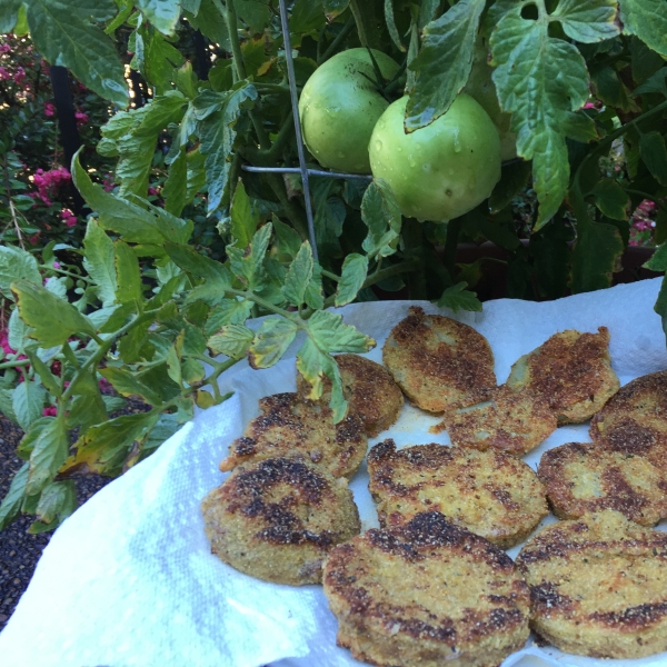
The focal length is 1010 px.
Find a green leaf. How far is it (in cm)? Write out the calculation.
Location: (221, 138)
Opposite edges: (209, 213), (239, 83)
Size in the image = √((239 − 209)² + (213 − 83)²) = 133 px
True size ≈ 7.3 cm
Distance = focal length × true size / size in the image = 1010 × 7.3 / 133 = 55.4 cm
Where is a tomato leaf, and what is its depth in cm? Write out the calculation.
Location: (271, 341)
Opposite edges: (252, 367), (288, 319)
Size in the image = √((288 − 252)² + (367 − 319)²) = 60 px
True size ≈ 3.0 cm
Distance = focal length × true size / size in the image = 1010 × 3.0 / 60 = 50.5 cm
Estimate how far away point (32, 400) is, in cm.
54.1
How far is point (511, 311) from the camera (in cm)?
66.5
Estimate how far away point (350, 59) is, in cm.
54.3
